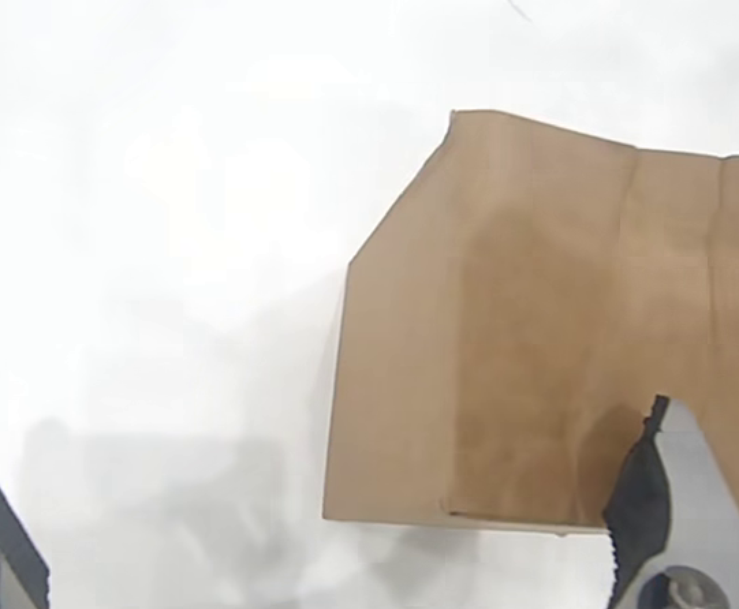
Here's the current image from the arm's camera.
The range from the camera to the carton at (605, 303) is 13.5 centimetres.
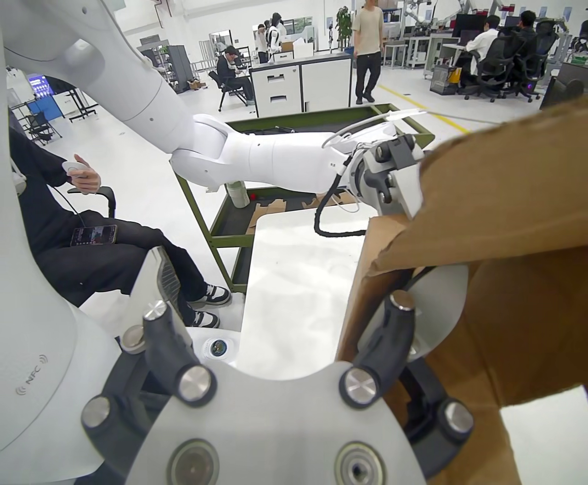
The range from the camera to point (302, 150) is 31.2 centimetres.
